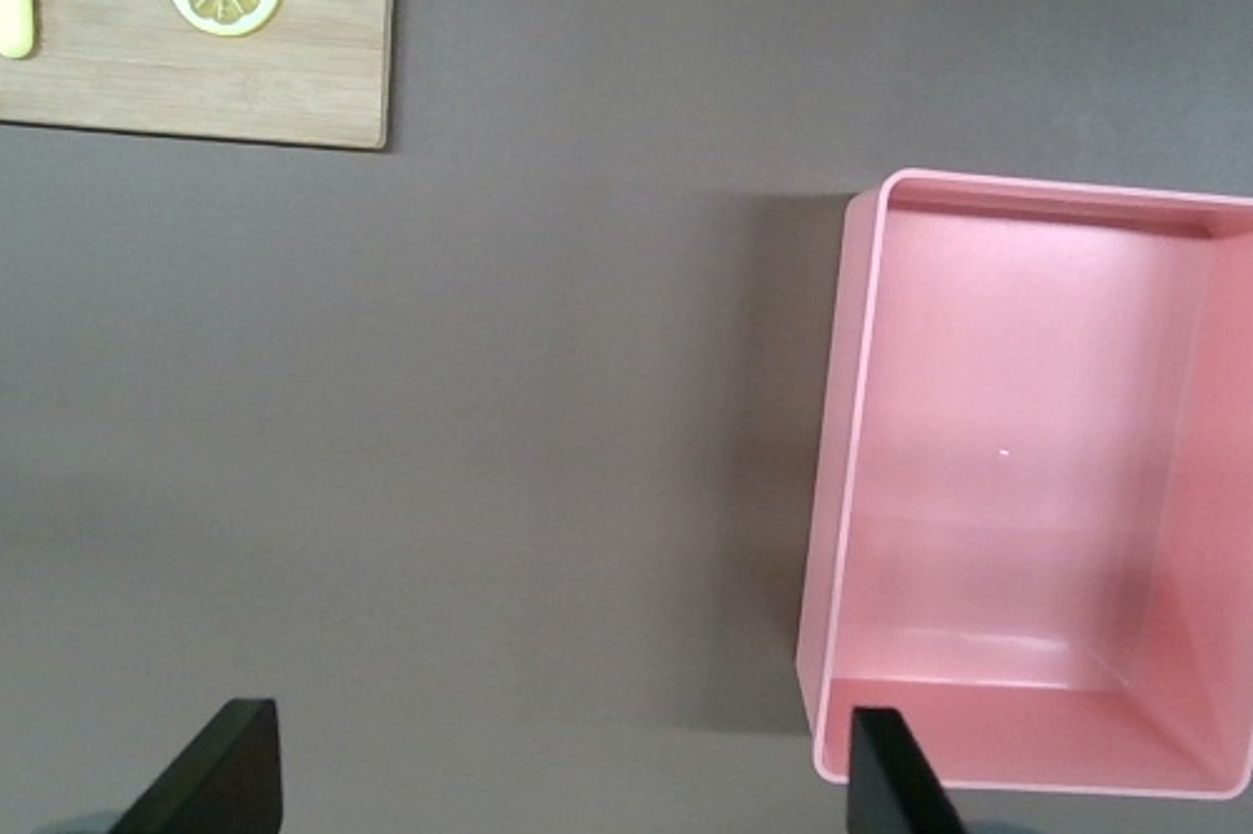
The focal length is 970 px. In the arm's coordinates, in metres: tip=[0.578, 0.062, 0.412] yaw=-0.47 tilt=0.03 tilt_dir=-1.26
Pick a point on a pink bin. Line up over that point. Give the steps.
Pink bin: at (843, 472)
Spot straight below the gripper: (597, 376)
Gap right in the picture ≈ 0.128 m
Gap up in the picture ≈ -0.040 m
Picture right, in the arm's axes = (cos(yaw), sin(yaw)) = (cos(-0.47), sin(-0.47)) = (0.892, -0.453)
Picture up, in the arm's axes = (-sin(yaw), cos(yaw)) = (0.453, 0.892)
Move = gap right · picture right + gap up · picture up = 0.128 · (0.892, -0.453) + (-0.040) · (0.453, 0.892) = (0.096, -0.094) m
New position = tip + move = (0.578, 0.062) + (0.096, -0.094) = (0.674, -0.032) m
Length of the move = √(0.096² + (-0.094)²) = 0.134 m
Lined up already (within 0.02 m)? 0.134 ≥ 0.02, so no
